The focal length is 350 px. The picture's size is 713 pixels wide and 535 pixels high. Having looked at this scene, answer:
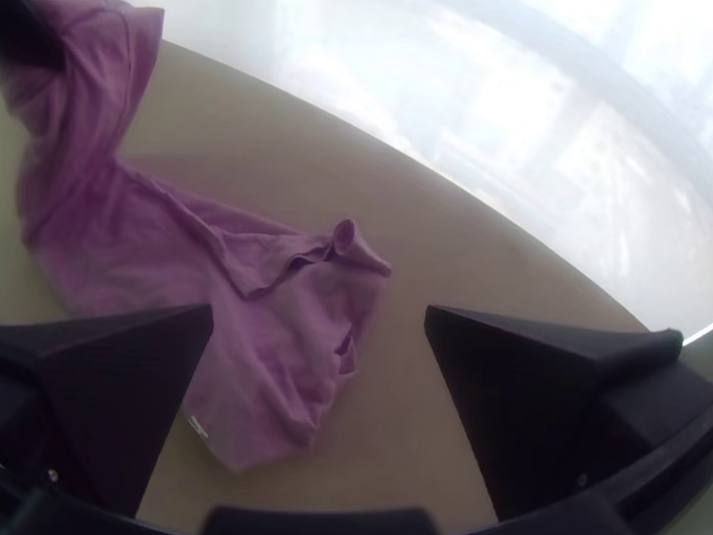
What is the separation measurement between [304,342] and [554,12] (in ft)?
1.696

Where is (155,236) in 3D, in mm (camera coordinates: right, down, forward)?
(-180, -24, 273)

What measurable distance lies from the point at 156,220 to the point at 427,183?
11.49 inches

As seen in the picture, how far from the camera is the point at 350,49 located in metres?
0.552

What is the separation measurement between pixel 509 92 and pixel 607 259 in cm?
37.4

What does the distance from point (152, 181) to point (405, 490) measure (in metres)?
0.360

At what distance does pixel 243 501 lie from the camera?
7.77 inches

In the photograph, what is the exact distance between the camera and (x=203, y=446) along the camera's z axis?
0.689 ft

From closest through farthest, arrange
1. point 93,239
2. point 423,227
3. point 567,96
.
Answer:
point 93,239, point 423,227, point 567,96

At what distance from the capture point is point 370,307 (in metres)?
0.271

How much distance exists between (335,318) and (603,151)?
49.6 centimetres

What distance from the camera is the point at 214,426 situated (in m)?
0.207

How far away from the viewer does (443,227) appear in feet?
1.168

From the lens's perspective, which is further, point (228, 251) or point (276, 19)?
point (276, 19)

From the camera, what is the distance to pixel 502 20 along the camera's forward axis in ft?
1.240

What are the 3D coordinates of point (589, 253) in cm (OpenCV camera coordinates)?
(45.8, -1.1, 56.5)

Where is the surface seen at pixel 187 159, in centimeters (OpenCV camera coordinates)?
(-18.1, -11.4, 32.7)

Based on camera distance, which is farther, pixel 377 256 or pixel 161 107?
pixel 161 107

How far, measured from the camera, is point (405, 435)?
0.248 metres

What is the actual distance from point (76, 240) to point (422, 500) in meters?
0.376

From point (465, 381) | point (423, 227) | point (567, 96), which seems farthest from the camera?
point (567, 96)

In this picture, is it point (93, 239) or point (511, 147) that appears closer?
point (93, 239)

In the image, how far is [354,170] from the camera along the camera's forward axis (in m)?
0.367
